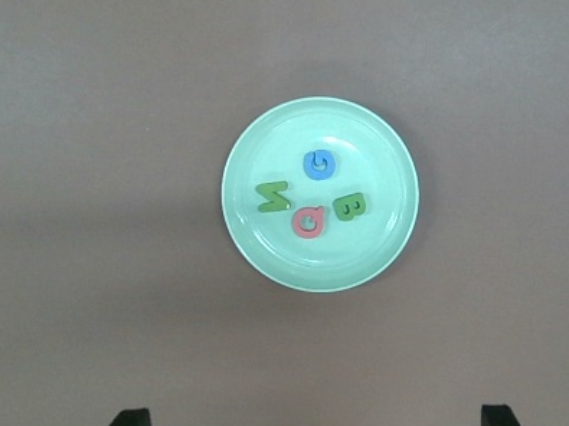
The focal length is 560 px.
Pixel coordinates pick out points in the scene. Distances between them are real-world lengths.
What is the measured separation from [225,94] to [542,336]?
1.401ft

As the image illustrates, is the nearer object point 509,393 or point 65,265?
point 509,393

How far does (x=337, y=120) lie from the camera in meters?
0.567

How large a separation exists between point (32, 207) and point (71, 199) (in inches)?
1.76

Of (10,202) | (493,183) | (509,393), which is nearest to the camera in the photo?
(493,183)

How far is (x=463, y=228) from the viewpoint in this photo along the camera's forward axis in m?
0.573

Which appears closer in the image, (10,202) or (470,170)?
(470,170)

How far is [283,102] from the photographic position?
0.578m

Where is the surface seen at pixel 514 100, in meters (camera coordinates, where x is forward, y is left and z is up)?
(0.543, -0.234, 0.115)

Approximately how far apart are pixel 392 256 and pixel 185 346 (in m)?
0.255

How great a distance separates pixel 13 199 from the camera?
63.5 centimetres

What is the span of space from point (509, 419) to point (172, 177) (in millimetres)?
513

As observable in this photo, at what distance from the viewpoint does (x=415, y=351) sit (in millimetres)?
603

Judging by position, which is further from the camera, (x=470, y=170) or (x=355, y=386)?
(x=355, y=386)

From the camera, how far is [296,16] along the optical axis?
56.1 cm

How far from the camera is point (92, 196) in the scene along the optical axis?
2.040ft

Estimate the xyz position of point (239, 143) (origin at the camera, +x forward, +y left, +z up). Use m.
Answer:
(0.566, 0.043, 0.070)

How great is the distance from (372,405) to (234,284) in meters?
0.207

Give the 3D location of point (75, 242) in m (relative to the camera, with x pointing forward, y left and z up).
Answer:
(0.635, 0.225, -0.032)

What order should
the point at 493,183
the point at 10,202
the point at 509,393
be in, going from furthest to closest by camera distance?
the point at 10,202 > the point at 509,393 > the point at 493,183

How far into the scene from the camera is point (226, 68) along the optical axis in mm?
579

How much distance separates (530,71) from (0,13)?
0.542 meters

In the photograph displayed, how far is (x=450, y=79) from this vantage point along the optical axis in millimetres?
549
